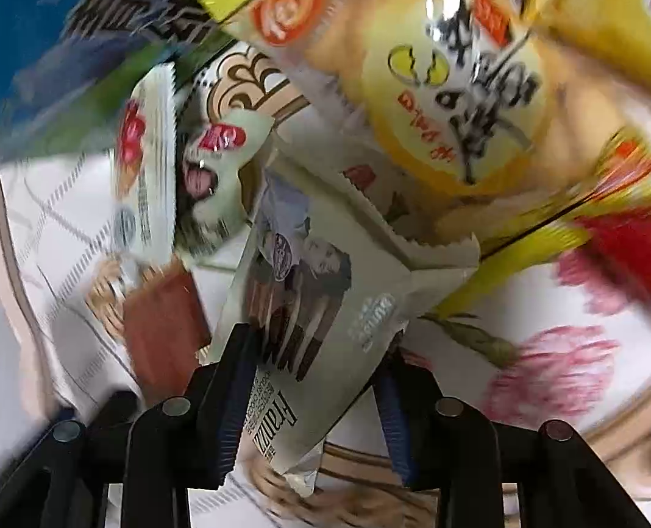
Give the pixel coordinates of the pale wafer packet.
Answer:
(320,312)

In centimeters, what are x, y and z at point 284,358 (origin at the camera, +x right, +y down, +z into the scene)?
(-1.2, 2.8, 11.1)

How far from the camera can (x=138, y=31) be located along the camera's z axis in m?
0.11

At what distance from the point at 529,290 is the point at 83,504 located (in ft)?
0.44

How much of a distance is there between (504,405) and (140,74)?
198mm

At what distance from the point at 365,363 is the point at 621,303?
0.282ft

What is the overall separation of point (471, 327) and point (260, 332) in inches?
2.74

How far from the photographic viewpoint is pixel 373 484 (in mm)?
130

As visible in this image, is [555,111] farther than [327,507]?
No

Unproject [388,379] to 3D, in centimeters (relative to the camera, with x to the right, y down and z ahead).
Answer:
(1.6, 3.0, 9.4)

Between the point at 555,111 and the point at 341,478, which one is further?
the point at 341,478

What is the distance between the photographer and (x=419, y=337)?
0.13 meters

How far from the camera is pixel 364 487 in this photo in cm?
13.1

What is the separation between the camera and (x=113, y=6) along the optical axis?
9.1 centimetres

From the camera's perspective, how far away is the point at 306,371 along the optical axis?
0.343 feet

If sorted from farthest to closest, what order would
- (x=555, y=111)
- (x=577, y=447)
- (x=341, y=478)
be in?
(x=341, y=478) → (x=555, y=111) → (x=577, y=447)

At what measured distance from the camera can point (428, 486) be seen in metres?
0.07

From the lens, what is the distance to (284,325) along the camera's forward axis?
10.9 centimetres
